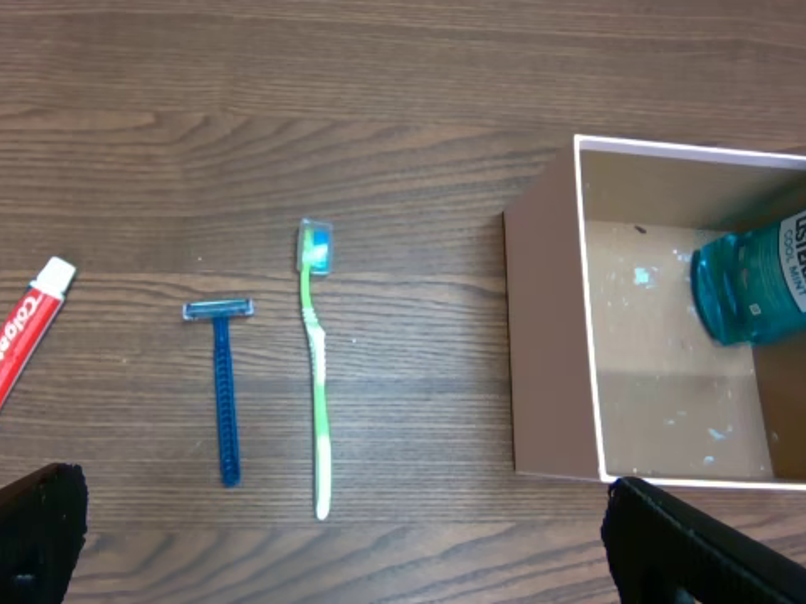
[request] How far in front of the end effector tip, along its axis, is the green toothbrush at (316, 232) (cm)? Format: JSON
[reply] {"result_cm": 28.1}
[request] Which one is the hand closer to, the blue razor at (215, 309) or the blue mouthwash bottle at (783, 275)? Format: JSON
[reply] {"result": "blue razor"}
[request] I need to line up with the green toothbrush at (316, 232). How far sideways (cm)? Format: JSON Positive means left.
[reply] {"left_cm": 1.8}
